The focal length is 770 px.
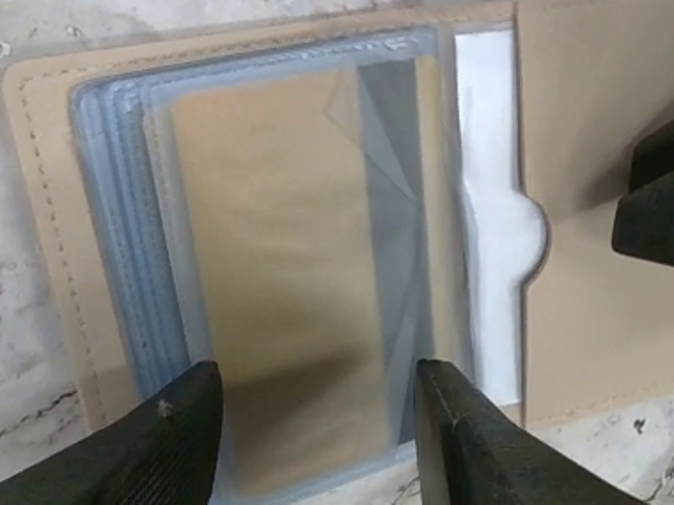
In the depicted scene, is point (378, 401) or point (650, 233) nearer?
point (650, 233)

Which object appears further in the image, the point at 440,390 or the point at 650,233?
the point at 650,233

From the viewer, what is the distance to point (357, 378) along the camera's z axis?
0.169 meters

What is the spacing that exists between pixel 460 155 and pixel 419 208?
1.4 cm

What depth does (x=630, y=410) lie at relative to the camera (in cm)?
22.0

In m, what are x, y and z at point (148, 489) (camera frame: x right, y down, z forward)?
(-0.023, 0.029, 0.093)

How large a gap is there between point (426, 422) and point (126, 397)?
0.067 meters

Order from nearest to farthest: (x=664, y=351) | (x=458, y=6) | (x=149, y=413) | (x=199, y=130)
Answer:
1. (x=149, y=413)
2. (x=199, y=130)
3. (x=458, y=6)
4. (x=664, y=351)

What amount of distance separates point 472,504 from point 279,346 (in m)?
0.079

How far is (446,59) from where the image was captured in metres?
0.157

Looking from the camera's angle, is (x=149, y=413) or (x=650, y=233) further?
(x=650, y=233)

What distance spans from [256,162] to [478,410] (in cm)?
6.6

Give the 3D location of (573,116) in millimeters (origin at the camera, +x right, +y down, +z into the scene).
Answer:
(52, -30, 169)

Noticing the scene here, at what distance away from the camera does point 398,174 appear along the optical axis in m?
0.160

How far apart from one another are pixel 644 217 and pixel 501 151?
1.33 inches

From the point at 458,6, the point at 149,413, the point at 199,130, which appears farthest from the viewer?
the point at 458,6

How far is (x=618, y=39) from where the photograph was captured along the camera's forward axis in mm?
167

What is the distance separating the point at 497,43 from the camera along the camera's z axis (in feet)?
0.523

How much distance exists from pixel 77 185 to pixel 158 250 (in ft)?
0.064

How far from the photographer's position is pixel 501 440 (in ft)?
0.322

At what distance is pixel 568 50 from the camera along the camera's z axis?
164 mm

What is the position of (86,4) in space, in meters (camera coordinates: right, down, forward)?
(-0.045, -0.044, 0.139)

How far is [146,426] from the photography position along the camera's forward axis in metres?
0.104
